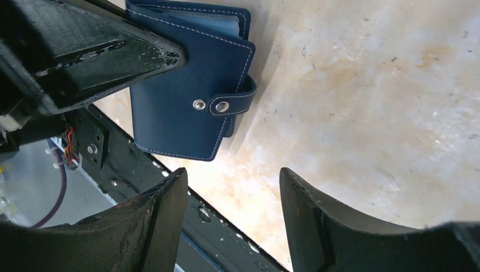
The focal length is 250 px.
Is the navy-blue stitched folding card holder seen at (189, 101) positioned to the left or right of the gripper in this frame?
left
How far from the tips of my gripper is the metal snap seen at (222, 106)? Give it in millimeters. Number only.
47
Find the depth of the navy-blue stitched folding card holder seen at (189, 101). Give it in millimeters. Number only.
172
